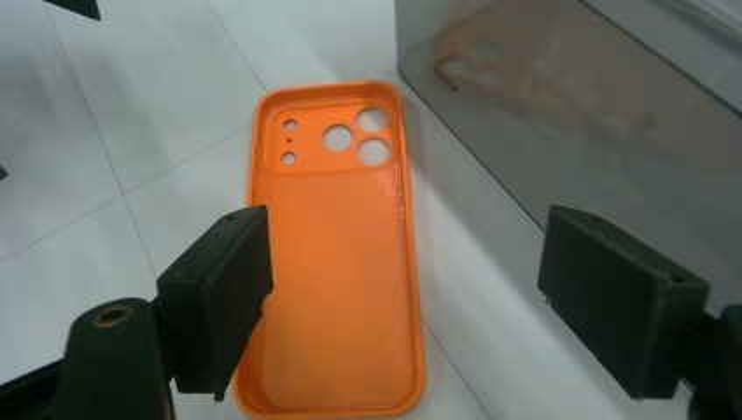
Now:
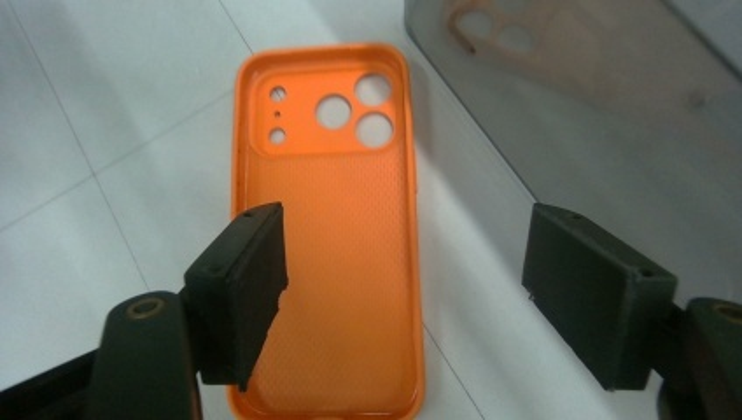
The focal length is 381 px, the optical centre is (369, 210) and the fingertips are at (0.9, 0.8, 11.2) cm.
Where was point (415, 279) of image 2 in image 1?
[412, 276]
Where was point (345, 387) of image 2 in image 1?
[347, 383]
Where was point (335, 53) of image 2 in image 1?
[339, 90]
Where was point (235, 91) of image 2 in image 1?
[253, 123]
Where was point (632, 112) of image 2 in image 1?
[597, 132]
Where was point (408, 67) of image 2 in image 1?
[402, 101]
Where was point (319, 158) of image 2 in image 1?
[325, 175]
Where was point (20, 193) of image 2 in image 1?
[56, 211]
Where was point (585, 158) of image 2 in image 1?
[562, 171]
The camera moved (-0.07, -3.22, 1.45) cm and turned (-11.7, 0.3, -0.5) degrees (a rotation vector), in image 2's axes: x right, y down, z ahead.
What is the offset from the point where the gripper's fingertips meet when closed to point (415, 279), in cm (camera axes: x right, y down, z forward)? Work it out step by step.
In image 1: (412, 276)
Lens distortion: small
Without the rotation = (412, 276) rotated by (11.7, -0.3, 0.5) degrees = (409, 198)
Disparity in y = 198 - 279 = -81 px
Pixels from centre = 198 - 210 = -12 px
Depth = (focal length * move down - pixels from centre * move ahead) / disparity = (381 * (-3.22) - (-12) * 1.45) / (-81) = (-1226.82 - (-17.4)) / (-81) = -1209.42 / (-81) = 14.9 cm
Right of the camera = (x - centre x) * depth / focal length = (415 - 369) * 14.9 / 381 = 1.8 cm
Down from the camera = (y - centre y) * depth / focal length = (279 - 210) * 14.9 / 381 = 2.7 cm
Offset = (right, down, depth) - fingertips = (1.8, 2.7, 14.9) - (0.9, 0.8, 11.2) = (0.9, 1.9, 3.7) cm
Between the fingers? no
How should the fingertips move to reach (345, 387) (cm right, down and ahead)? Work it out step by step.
In image 1: (347, 383)
Lens distortion: small
Without the rotation = (347, 383) rotated by (11.7, -0.3, 0.5) degrees = (345, 296)
Disparity in y = 296 - 387 = -91 px
Pixels from centre = 296 - 210 = 86 px
Depth = (focal length * move down - pixels from centre * move ahead) / disparity = (381 * (-3.22) - 86 * 1.45) / (-91) = (-1226.82 - 124.7) / (-91) = -1351.52 / (-91) = 14.9 cm
Right of the camera = (x - centre x) * depth / focal length = (345 - 369) * 14.9 / 381 = -0.9 cm
Down from the camera = (y - centre y) * depth / focal length = (387 - 210) * 14.9 / 381 = 6.9 cm
Offset = (right, down, depth) - fingertips = (-0.9, 6.9, 14.9) - (0.9, 0.8, 11.2) = (-1.8, 6.1, 3.7) cm
Between the fingers? no
